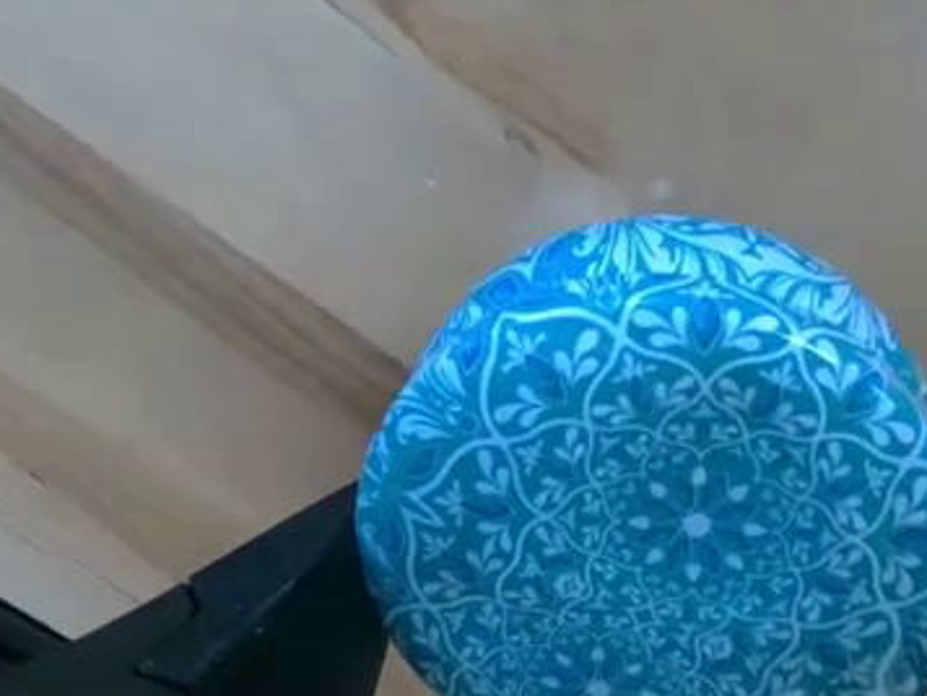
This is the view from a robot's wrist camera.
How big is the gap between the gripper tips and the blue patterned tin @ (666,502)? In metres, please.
0.033 m
